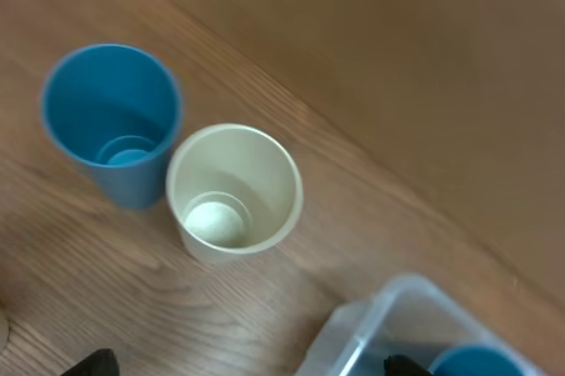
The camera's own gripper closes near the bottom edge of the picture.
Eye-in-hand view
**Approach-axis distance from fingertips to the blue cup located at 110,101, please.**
Approx. 27.7cm.

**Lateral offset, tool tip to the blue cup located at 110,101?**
Something like 12.0cm to the left.

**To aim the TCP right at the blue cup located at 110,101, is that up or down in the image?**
The gripper should go up.

